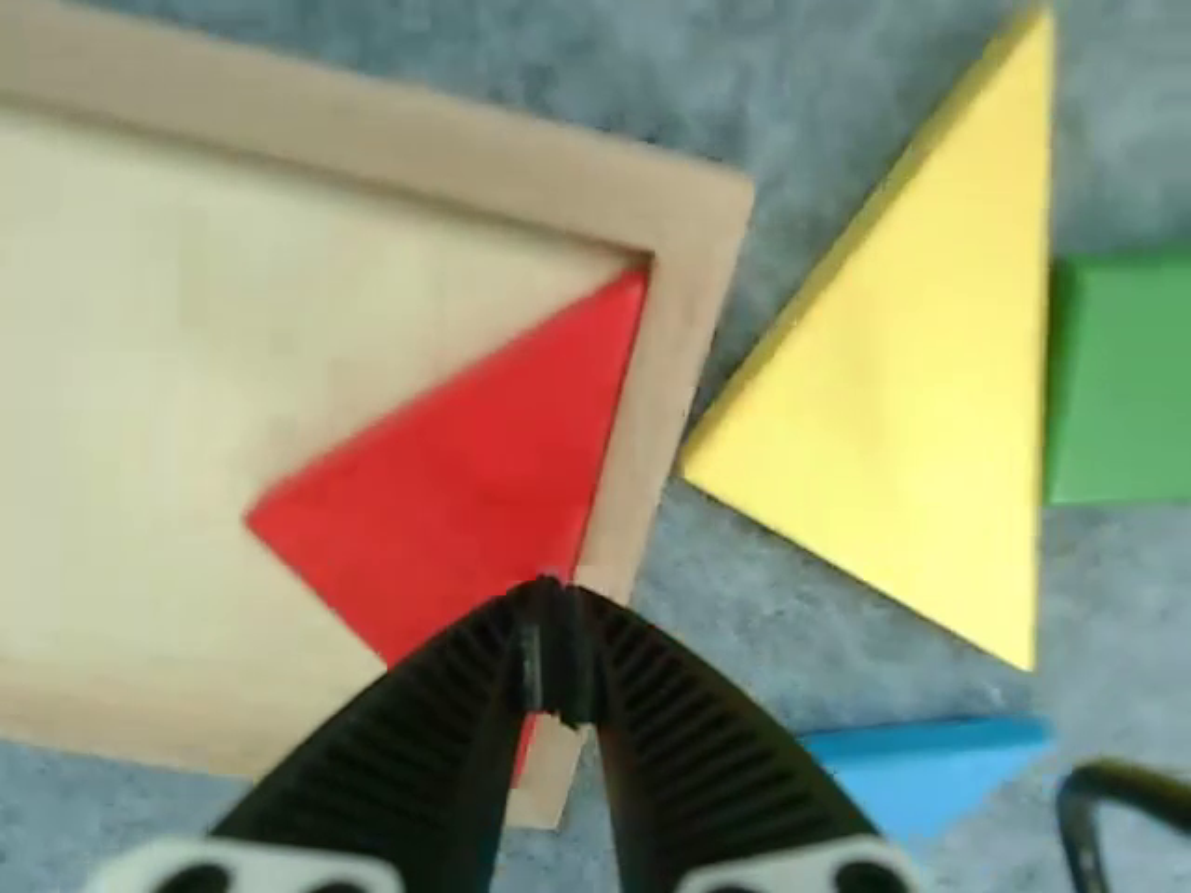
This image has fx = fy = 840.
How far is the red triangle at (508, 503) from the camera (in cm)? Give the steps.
Actual span ≈ 3.3 cm
Endpoints: (437, 385), (550, 571)
Apparent span = √((550 - 437)² + (571 - 385)²) = 218 px
Distance from the camera = focal length × actual span / apparent span = 840 × 3.3 / 218 = 12.7 cm
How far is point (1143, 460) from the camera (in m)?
0.114
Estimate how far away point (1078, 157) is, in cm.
10.3
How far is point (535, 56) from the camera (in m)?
0.099
